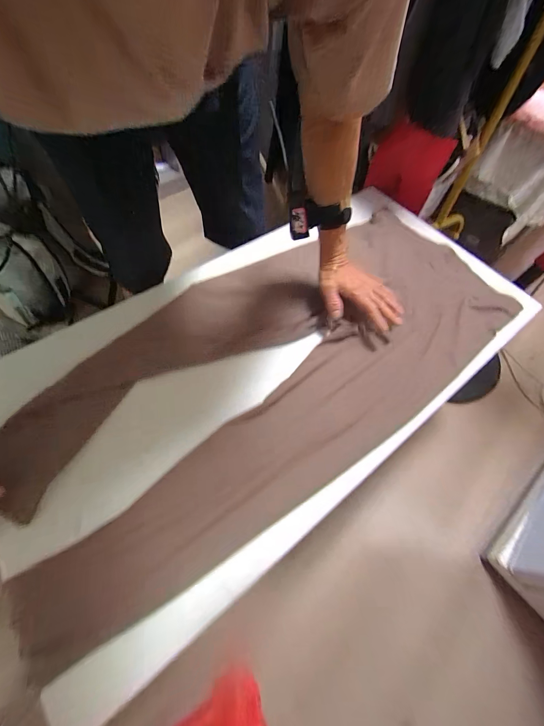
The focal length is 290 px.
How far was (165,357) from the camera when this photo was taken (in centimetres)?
49.5

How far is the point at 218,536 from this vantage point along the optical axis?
14.84 inches

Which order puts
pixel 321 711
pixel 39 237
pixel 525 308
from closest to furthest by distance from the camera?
1. pixel 525 308
2. pixel 321 711
3. pixel 39 237

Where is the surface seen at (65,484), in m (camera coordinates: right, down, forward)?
(-0.281, 0.165, 0.384)

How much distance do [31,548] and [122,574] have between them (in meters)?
0.116

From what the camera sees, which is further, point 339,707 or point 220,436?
point 339,707

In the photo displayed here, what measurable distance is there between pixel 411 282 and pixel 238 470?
1.672 ft

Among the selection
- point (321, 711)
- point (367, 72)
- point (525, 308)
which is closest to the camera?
point (367, 72)

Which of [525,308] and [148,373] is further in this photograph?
[525,308]

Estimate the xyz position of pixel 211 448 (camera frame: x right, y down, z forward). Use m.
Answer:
(-0.092, 0.127, 0.427)

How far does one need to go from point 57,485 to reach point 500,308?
2.638 feet

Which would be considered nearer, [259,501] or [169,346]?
[259,501]

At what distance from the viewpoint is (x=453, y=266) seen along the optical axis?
2.107 feet

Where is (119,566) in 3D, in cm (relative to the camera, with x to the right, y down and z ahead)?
(-19.2, 25.4, 35.5)

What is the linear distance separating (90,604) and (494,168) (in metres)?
1.343

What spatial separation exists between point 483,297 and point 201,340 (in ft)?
1.844

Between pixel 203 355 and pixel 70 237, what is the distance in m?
0.791

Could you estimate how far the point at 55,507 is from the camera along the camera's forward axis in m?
0.369

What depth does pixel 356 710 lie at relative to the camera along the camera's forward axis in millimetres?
652

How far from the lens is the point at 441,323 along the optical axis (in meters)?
0.571

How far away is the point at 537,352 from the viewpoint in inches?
41.89

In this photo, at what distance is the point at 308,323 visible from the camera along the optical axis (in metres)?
0.534

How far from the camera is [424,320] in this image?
568 millimetres
